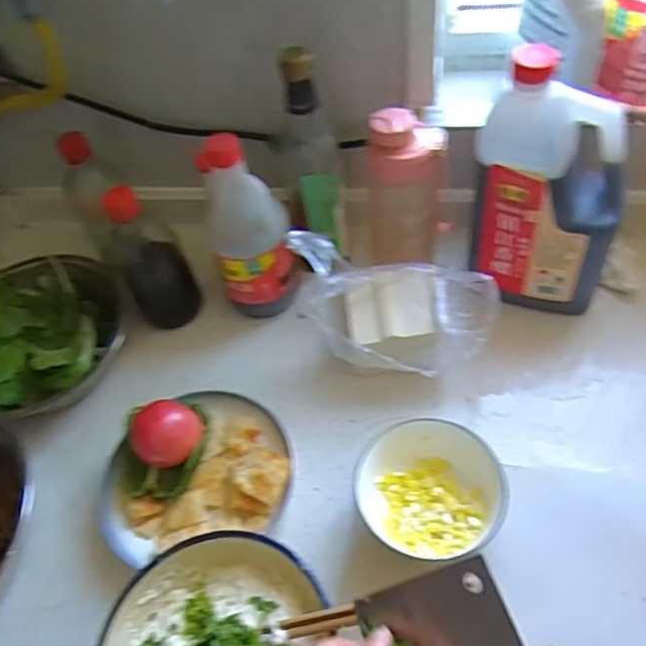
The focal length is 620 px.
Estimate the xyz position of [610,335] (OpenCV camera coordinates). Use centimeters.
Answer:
(31.7, 1.4, 68.0)

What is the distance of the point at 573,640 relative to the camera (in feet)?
1.56

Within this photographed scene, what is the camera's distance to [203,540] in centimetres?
50.5

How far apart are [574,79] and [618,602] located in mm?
471

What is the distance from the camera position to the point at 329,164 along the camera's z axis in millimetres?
647

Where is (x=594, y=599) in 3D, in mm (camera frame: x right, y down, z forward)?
(217, 221, 491)

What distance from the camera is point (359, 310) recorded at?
611 mm

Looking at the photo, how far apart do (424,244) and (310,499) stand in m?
0.31

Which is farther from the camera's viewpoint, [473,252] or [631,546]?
[473,252]

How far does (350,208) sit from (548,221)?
24.5 cm

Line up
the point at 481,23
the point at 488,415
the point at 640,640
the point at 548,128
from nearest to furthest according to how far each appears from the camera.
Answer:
the point at 640,640
the point at 548,128
the point at 488,415
the point at 481,23

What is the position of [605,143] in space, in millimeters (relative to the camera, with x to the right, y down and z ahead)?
(248, -157, 541)

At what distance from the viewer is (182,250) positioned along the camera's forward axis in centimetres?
70.7

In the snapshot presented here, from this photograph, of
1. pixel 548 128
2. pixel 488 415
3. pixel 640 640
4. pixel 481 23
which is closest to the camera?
pixel 640 640

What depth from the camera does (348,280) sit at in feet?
1.98

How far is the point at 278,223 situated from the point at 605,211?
0.31 meters

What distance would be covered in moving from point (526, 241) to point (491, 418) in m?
0.18

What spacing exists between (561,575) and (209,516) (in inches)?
11.88

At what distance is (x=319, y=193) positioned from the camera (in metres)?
0.65

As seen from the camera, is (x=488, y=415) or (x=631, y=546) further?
(x=488, y=415)

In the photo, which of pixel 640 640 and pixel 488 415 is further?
pixel 488 415

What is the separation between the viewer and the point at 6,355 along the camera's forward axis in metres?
0.64

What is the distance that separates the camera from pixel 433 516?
0.52 m
